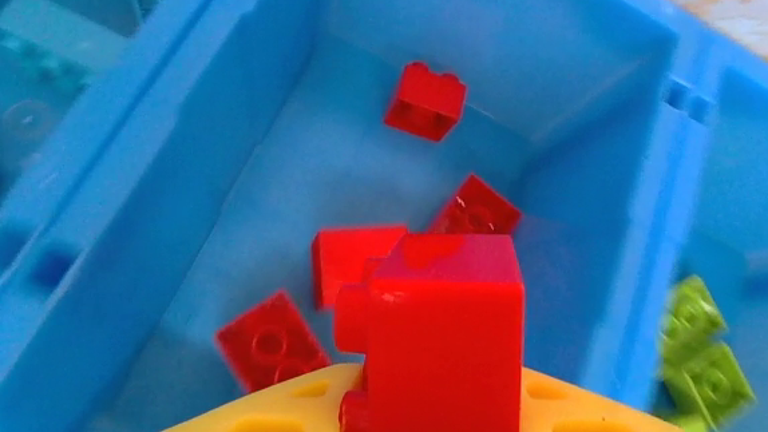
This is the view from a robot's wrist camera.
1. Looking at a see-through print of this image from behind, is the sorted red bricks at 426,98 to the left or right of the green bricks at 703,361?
right
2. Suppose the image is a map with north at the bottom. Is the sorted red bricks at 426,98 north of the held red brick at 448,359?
no
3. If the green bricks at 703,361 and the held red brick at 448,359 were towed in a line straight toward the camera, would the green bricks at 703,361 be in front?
no
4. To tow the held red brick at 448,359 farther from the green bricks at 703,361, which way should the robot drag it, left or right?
left
